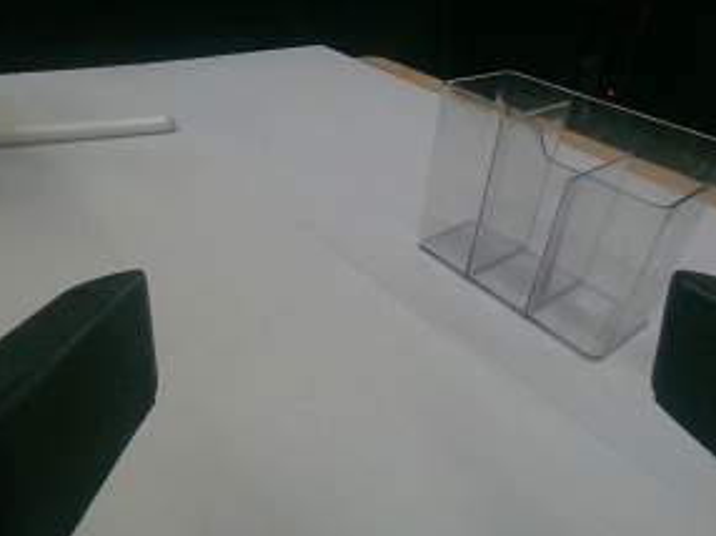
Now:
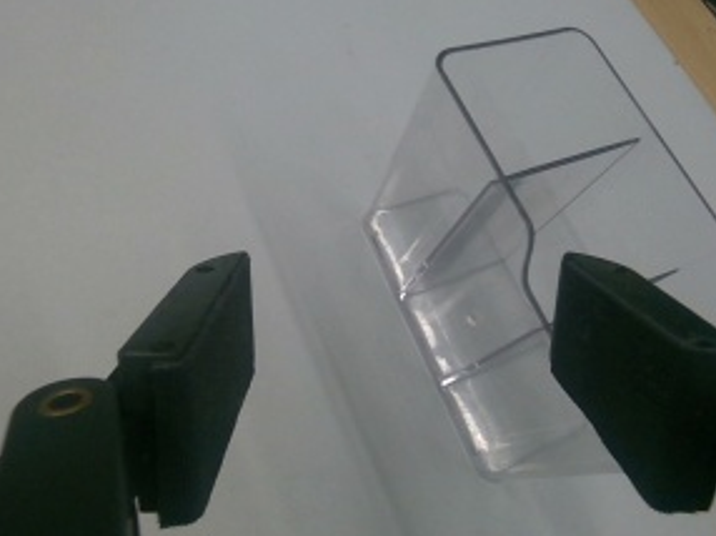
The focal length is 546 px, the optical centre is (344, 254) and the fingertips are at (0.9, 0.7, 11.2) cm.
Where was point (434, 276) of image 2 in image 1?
[481, 262]
